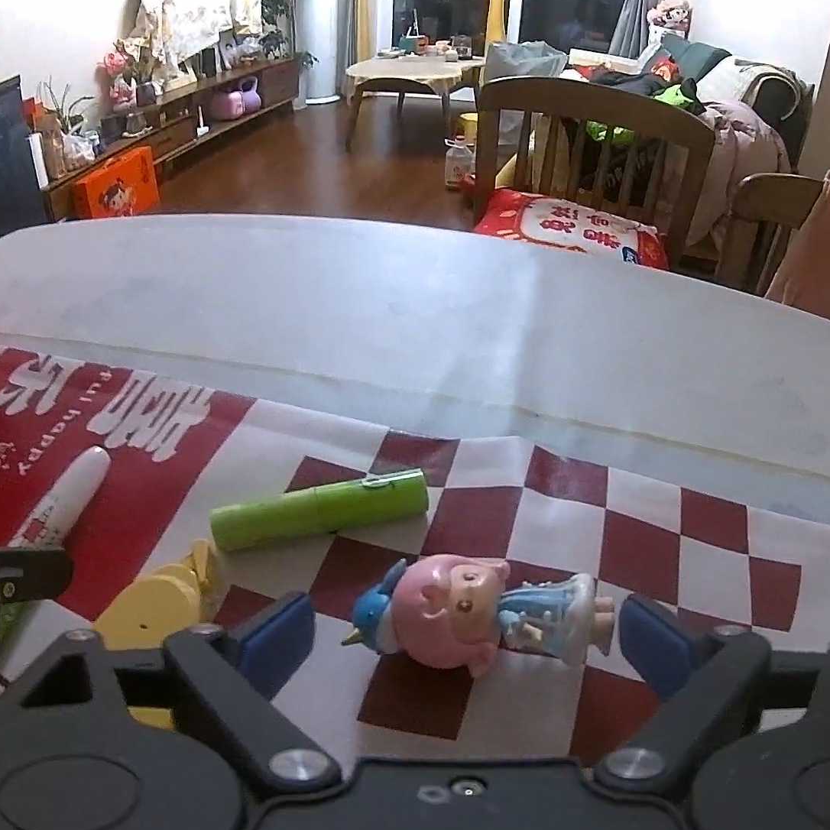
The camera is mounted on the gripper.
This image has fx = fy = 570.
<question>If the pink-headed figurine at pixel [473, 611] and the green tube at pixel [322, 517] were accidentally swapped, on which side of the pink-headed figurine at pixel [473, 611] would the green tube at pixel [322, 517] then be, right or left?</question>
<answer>right</answer>
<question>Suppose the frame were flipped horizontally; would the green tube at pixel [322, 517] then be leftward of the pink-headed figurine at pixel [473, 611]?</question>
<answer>no</answer>
